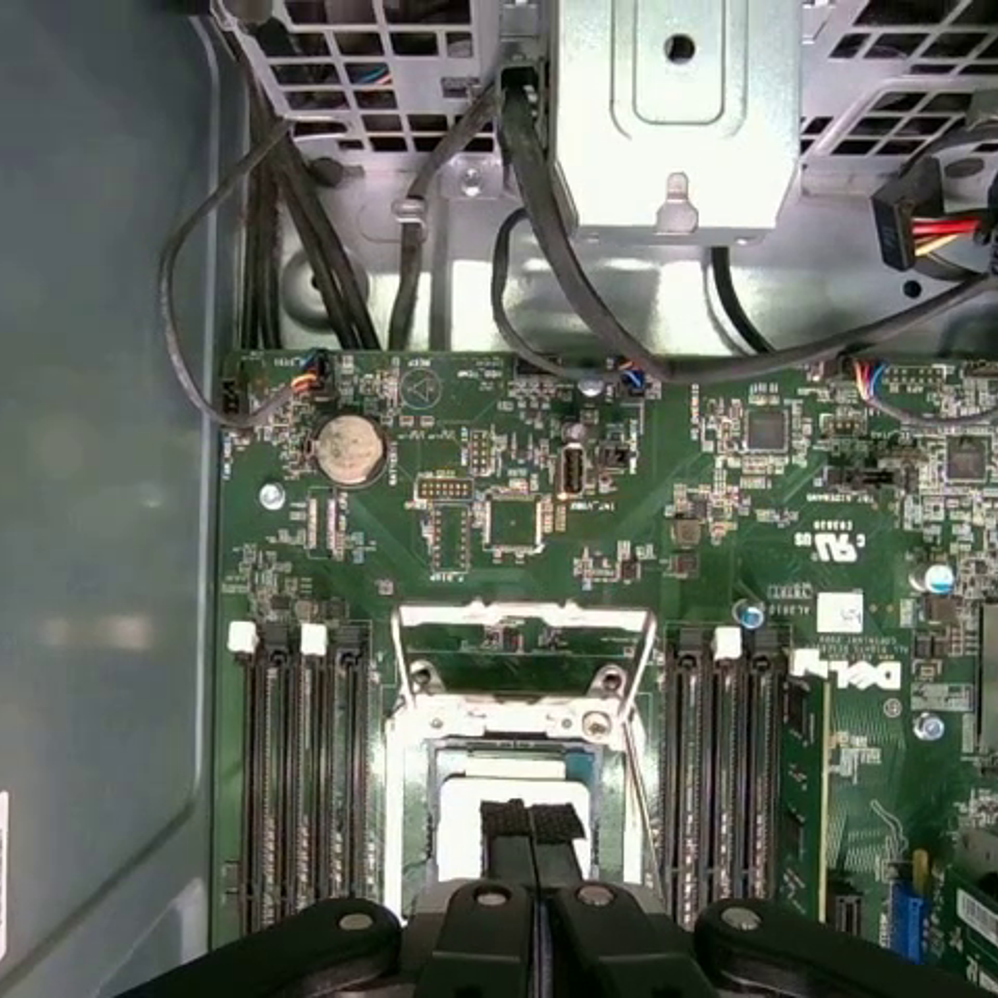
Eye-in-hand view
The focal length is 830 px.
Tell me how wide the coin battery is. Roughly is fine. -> roughly 1 in
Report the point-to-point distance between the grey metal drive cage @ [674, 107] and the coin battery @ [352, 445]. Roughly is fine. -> roughly 5 in
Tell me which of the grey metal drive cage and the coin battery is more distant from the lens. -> the coin battery
